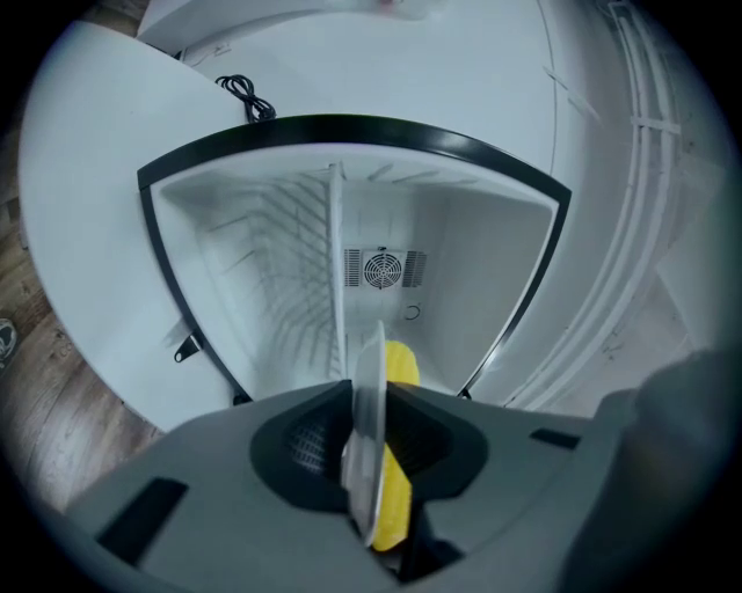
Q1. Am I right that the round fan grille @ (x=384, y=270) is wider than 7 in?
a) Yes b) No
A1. b) No

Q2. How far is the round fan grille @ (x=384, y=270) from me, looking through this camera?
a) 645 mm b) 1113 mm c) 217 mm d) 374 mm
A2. d) 374 mm

